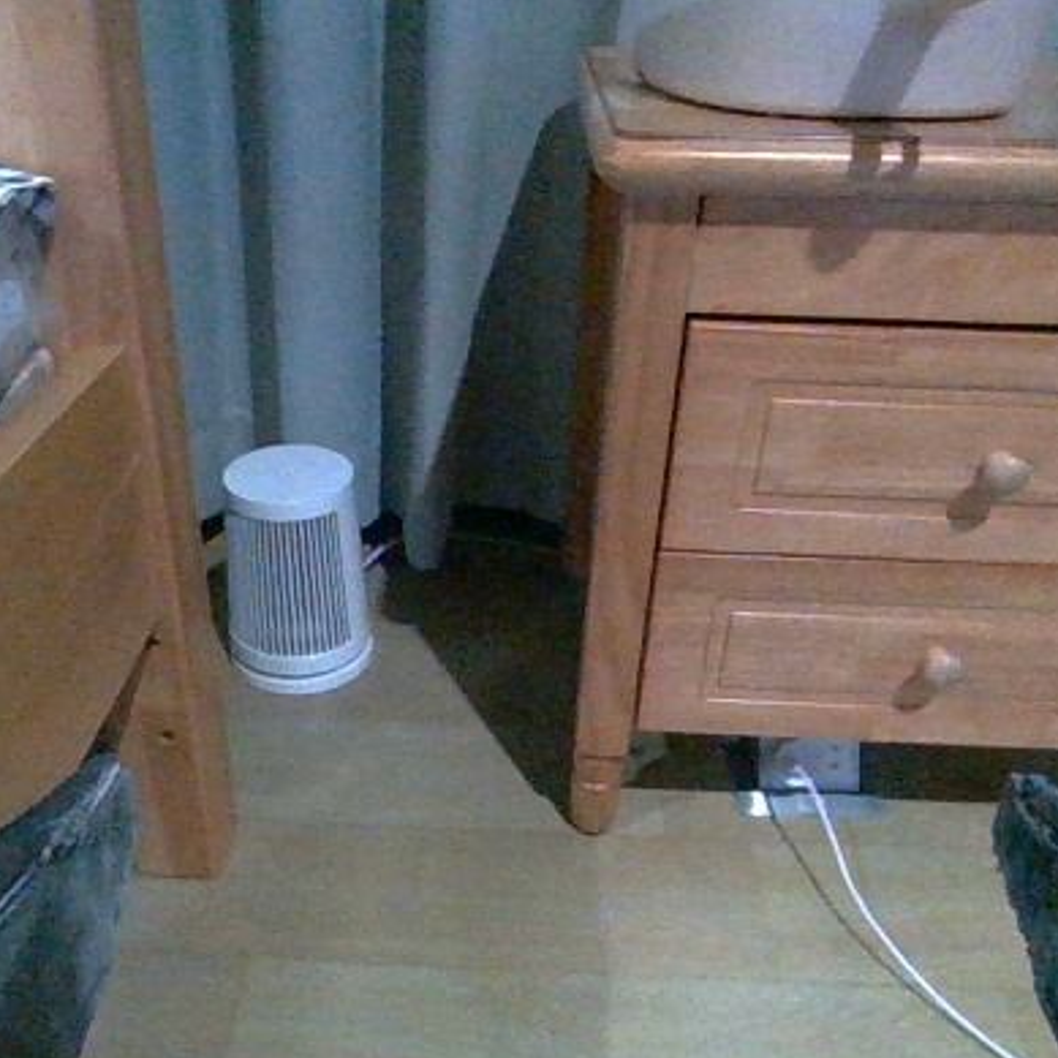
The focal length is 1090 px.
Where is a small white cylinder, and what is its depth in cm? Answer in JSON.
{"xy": [295, 575], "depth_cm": 93.3}
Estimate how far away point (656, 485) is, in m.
0.652
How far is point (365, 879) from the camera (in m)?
0.808
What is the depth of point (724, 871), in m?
0.816
